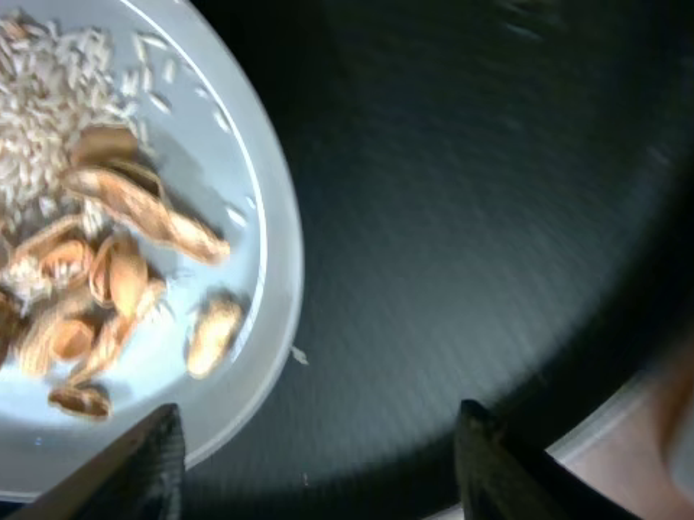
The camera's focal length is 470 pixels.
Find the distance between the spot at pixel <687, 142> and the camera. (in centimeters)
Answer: In this image, the depth of the spot at pixel <687, 142> is roughly 14.6 centimeters.
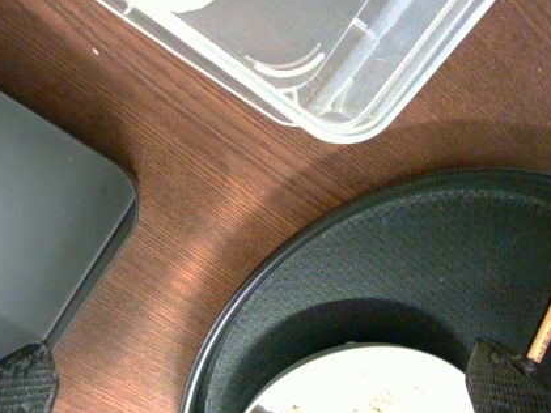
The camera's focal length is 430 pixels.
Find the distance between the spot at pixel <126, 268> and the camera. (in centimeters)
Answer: In this image, the depth of the spot at pixel <126, 268> is roughly 25.5 centimeters.
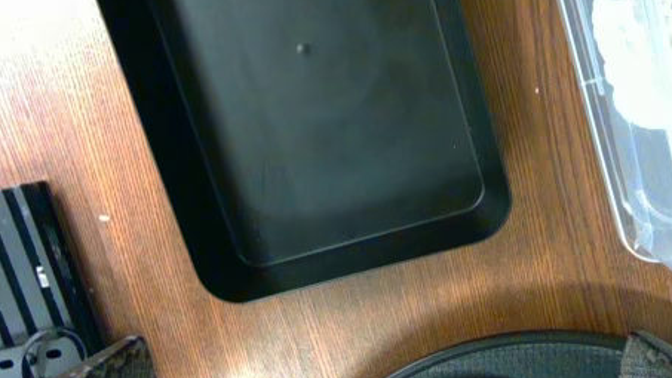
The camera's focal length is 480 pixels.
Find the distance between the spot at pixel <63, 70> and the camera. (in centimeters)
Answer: In this image, the depth of the spot at pixel <63, 70> is roughly 33.4 centimeters.
